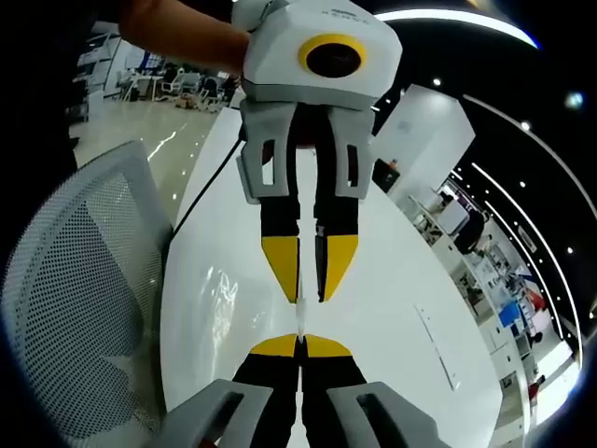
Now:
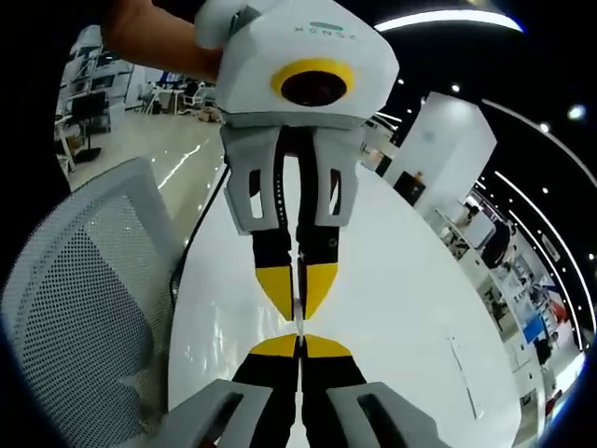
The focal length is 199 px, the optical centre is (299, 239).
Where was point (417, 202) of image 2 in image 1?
[391, 189]
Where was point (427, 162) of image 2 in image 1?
[403, 151]
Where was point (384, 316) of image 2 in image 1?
[354, 290]
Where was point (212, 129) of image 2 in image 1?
[189, 115]
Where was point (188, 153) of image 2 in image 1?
[164, 140]
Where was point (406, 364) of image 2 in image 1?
[377, 334]
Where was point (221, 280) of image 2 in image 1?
[205, 256]
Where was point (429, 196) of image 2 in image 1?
[403, 183]
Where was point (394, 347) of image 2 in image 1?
[364, 318]
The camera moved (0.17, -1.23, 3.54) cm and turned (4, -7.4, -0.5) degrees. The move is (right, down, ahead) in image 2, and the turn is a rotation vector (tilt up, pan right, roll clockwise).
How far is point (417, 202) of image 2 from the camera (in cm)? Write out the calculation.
Match in image 1: (391, 189)
Lens distortion: too large to triangulate
Estimated depth ≈ 233.3 cm
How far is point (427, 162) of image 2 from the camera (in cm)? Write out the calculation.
Match in image 1: (403, 151)
Lens distortion: too large to triangulate
Estimated depth ≈ 221.4 cm
